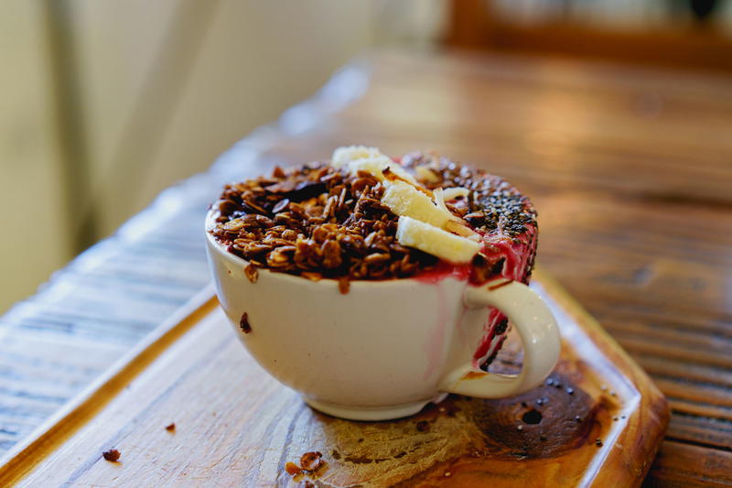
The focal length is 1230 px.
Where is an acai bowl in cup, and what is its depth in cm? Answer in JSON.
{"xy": [384, 295], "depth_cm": 43.6}
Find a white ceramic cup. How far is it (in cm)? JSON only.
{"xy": [379, 336], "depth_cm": 44.4}
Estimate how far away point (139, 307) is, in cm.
58.5
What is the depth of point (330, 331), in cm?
44.5
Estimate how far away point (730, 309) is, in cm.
60.1
